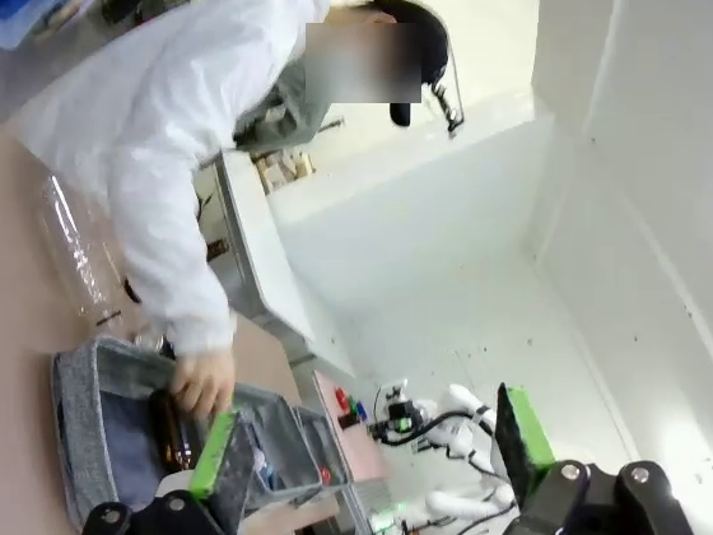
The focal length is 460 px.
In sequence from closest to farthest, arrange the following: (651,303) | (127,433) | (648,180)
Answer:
(127,433)
(648,180)
(651,303)

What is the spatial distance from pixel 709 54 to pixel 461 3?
7.518ft

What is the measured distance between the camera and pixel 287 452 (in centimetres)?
94.5

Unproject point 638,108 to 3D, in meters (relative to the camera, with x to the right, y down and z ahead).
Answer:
(1.204, -0.688, 1.644)

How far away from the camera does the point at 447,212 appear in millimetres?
3019

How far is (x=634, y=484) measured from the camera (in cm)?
8.1

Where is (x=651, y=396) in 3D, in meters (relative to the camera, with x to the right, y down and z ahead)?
(2.247, 0.954, 2.920)

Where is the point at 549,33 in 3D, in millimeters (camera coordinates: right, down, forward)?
(940, -1145, 1924)

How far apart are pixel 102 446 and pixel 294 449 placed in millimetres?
608

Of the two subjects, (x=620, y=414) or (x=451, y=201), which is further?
(x=620, y=414)

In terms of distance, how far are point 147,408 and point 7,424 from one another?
27.0 cm

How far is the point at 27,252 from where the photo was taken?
48.9 cm

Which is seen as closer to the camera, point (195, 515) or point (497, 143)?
point (195, 515)

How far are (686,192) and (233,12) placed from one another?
6.260ft

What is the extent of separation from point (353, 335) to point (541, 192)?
6.742ft

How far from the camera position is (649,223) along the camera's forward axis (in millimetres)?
2026

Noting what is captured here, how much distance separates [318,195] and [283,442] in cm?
180.6

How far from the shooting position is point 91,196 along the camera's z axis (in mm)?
696

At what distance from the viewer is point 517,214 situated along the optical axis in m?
3.34

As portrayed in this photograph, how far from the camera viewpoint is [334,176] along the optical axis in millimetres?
2582

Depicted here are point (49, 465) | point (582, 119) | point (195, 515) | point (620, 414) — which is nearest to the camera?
point (195, 515)

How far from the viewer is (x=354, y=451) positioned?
2445 mm

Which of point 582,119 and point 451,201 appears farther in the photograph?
point 451,201
